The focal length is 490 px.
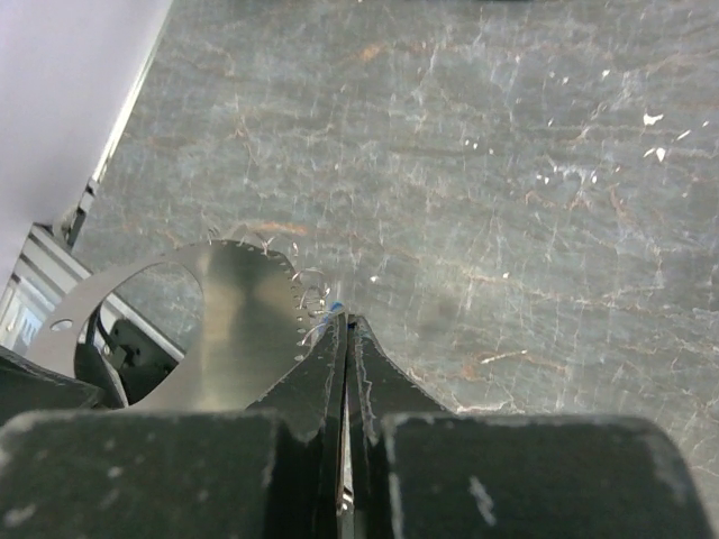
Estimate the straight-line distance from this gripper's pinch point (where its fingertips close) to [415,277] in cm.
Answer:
24.3

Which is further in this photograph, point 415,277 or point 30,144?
point 30,144

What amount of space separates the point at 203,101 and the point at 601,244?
404mm

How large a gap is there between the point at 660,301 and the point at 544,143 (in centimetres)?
13.4

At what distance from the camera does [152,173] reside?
20.81 inches

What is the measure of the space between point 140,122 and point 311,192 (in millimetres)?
251

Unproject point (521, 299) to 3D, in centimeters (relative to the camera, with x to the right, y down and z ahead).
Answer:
(11.7, 2.1, 35.1)

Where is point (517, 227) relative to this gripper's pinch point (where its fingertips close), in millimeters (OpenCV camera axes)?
(120, -48, 209)

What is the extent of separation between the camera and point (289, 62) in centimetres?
46.2

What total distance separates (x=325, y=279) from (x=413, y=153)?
0.425 ft

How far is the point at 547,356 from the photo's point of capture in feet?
1.116

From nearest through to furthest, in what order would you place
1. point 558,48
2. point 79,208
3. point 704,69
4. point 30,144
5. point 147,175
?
point 704,69 → point 558,48 → point 147,175 → point 30,144 → point 79,208

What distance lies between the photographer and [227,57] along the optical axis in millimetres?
498

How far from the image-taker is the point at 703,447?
29.7cm

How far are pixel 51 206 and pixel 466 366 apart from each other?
1.848 ft

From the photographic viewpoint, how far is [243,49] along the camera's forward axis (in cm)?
48.9

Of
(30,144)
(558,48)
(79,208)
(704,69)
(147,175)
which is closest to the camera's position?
(704,69)

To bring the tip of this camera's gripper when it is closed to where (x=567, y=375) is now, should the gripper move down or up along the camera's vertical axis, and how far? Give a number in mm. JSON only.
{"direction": "down", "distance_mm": 56}

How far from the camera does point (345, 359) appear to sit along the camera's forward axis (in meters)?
0.107

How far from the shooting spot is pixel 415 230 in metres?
0.391

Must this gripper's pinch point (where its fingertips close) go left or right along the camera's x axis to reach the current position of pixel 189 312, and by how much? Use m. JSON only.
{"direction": "left", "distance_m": 0.167}

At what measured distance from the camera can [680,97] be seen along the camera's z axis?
0.322 metres

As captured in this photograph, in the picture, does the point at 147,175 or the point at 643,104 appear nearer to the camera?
the point at 643,104

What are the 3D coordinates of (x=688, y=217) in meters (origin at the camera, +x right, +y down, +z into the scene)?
(0.211, -0.034, 0.313)

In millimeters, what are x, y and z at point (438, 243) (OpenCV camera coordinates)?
(62, -21, 382)

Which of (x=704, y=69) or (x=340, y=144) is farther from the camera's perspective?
(x=340, y=144)

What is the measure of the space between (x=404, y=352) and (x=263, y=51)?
12.77 inches
